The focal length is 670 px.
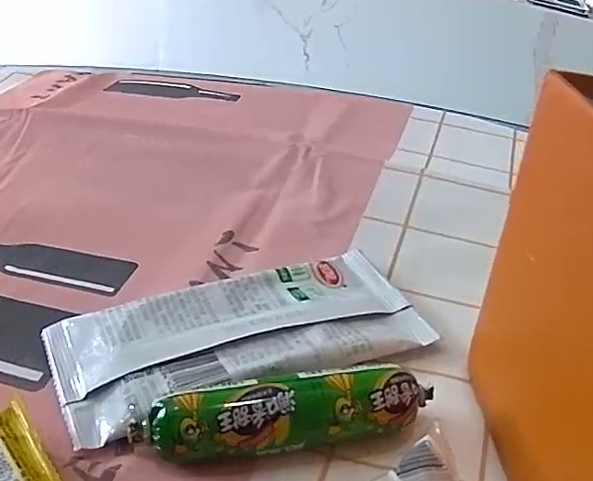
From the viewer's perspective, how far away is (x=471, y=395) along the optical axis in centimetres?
23.6

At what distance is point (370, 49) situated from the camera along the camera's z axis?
1.615 metres

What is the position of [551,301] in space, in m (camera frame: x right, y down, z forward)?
(0.070, 0.016, 0.181)

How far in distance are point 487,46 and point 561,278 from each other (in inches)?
58.94

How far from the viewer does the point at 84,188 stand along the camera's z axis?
1.156 feet

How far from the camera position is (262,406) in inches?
7.87

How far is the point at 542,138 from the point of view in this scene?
18.9 centimetres

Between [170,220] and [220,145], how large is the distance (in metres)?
0.086

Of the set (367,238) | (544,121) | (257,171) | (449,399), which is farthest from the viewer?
(257,171)

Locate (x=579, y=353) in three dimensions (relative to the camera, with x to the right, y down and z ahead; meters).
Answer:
(0.072, 0.027, 0.164)

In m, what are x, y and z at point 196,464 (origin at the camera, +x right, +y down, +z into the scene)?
(-0.032, 0.068, 0.203)

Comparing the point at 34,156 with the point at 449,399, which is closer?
the point at 449,399

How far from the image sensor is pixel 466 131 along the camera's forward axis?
0.440 metres

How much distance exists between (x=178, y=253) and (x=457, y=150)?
197 millimetres

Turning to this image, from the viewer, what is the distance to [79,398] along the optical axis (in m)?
0.217

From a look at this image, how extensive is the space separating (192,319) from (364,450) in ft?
0.262

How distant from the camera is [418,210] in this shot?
1.134ft

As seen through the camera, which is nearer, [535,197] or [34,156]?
[535,197]

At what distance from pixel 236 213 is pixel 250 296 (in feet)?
0.257

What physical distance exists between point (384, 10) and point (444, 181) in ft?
4.264

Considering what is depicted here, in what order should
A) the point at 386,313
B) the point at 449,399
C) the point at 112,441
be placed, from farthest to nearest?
the point at 386,313, the point at 449,399, the point at 112,441

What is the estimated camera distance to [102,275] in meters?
0.288

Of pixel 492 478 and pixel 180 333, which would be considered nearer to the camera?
pixel 492 478
